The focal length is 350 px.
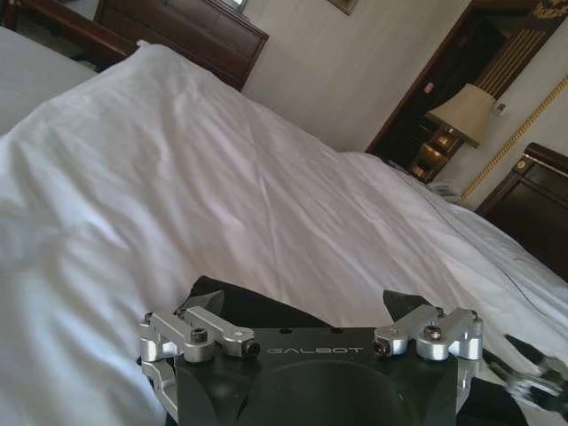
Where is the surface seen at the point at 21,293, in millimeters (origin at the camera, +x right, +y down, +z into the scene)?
(-209, 60, 274)

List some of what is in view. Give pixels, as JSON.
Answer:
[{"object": "black fabric", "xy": [256, 305]}]

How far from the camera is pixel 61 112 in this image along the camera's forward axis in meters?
0.59

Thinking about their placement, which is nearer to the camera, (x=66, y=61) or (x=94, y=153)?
(x=94, y=153)

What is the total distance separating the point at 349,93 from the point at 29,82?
306.7 centimetres

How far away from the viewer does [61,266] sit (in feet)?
1.04

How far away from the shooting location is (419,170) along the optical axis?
105.18 inches

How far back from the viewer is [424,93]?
3.56 metres

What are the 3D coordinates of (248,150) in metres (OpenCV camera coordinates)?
(-0.091, -0.164, 0.847)

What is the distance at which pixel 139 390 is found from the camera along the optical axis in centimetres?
26.2

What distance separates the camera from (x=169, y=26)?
8.483 feet

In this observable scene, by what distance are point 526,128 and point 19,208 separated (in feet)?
8.87

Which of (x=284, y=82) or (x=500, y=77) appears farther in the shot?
(x=284, y=82)

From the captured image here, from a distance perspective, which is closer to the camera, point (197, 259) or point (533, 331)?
point (197, 259)

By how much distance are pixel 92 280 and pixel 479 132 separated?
8.613 ft

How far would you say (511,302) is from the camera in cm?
87.7

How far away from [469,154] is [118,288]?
276.8cm

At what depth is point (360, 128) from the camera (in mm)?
3760
